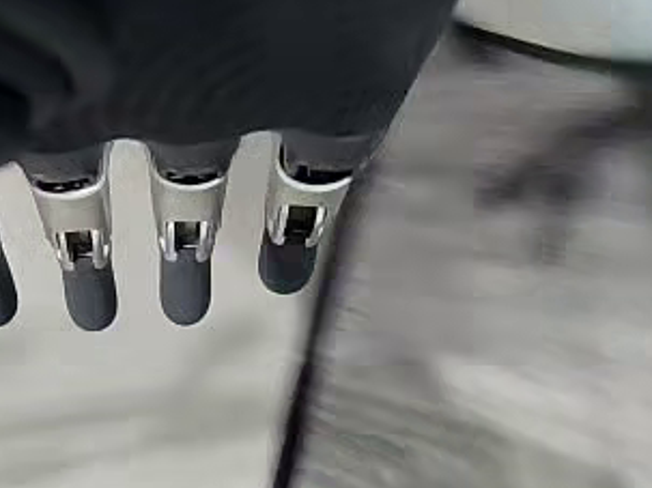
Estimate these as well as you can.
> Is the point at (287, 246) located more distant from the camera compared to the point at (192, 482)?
No.
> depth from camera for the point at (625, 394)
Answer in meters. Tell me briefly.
The z-distance from the camera to the point at (625, 394) is 0.730 meters.
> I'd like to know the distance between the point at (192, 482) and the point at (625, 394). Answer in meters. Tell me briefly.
Straight-line distance, the point at (192, 482) to the point at (625, 394): 0.441 meters.
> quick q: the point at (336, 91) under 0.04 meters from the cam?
No.
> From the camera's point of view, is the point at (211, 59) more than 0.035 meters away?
Yes.
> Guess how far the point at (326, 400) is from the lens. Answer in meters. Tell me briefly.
The estimated depth of the point at (326, 400) from the camera is 0.816 meters.
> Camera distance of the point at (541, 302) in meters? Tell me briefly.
The camera is separated from the point at (541, 302) by 0.777 meters.
